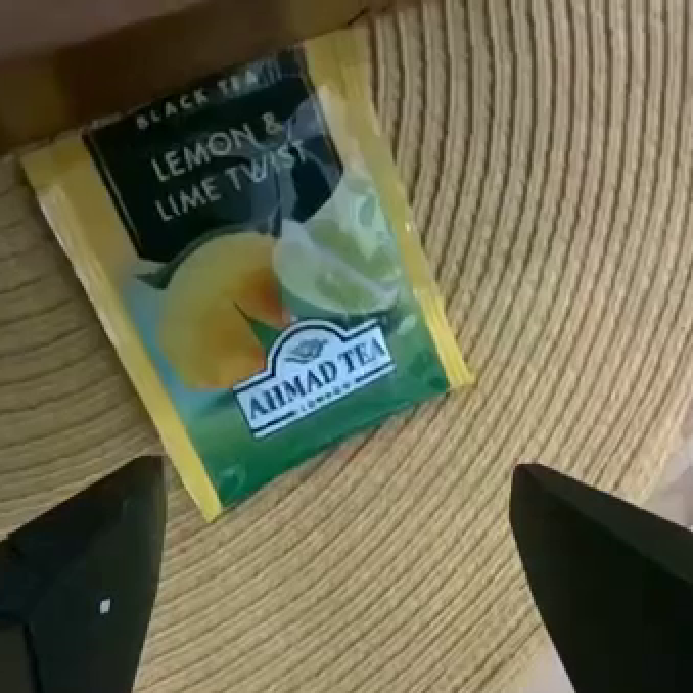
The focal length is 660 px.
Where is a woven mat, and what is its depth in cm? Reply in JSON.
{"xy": [569, 307], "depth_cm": 15.5}
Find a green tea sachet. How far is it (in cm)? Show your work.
Position in the image: (250, 276)
Edges: (182, 93), (351, 432)
Span in pixels = sqrt((351 - 182)**2 + (432 - 93)**2) = 379 px
Real span ~ 7.4 cm
Depth = focal length * real span / span in pixels = 660 * 7.4 / 379 = 12.9 cm
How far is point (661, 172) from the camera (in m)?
0.156
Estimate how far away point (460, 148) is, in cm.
14.1
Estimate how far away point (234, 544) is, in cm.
14.1
